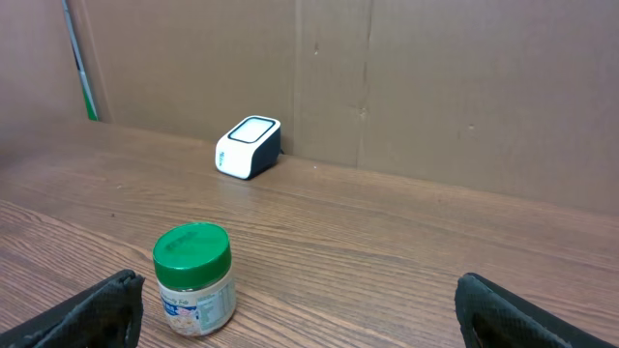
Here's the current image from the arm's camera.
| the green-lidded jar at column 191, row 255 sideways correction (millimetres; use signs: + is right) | -98 |
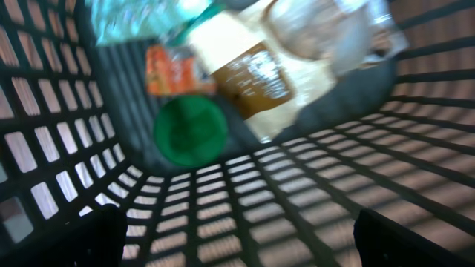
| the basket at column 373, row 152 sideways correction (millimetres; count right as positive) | +125 |
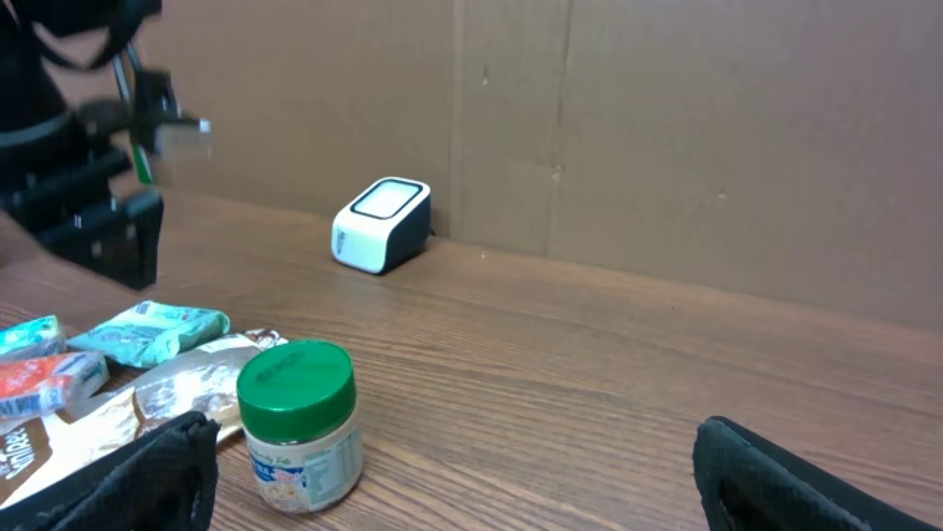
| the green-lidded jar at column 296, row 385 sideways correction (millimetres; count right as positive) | -97 |
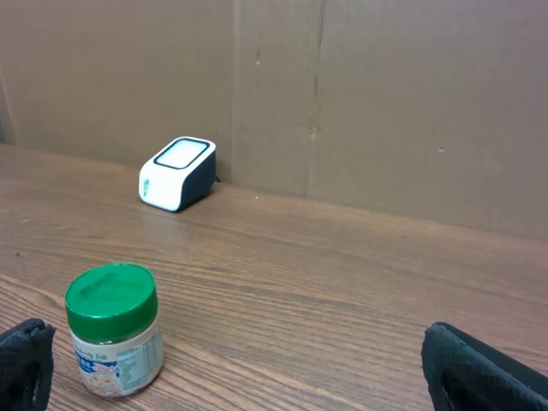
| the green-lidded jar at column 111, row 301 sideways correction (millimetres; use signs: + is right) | -98 |
